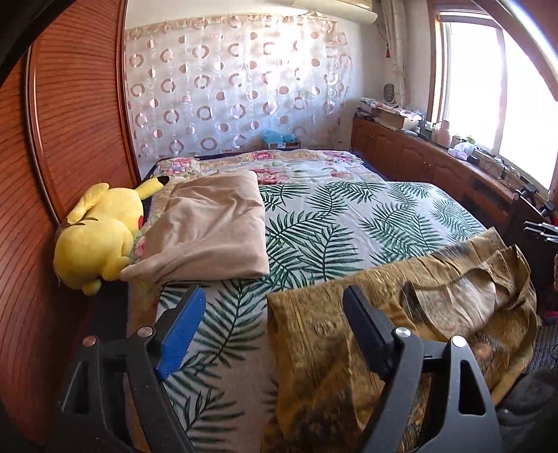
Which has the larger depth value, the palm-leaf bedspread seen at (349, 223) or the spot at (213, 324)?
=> palm-leaf bedspread seen at (349, 223)
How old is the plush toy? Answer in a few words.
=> Can't tell from the photo.
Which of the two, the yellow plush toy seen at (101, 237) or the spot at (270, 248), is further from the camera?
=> yellow plush toy seen at (101, 237)
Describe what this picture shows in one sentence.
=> A gripper with black and blue fingers reaches toward a bed with a leaf-print cover, a patterned brown garment and a folded beige cloth on it, in a room with a yellow plush toy, wooden furniture and a bright window.
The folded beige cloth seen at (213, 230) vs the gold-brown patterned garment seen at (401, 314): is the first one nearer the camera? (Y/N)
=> N
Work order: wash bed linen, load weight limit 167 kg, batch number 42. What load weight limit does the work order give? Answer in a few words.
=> 167 kg
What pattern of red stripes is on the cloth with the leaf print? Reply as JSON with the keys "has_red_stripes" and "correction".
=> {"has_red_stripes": false, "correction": "The cloth has green leaves on a pale background, not red stripes."}
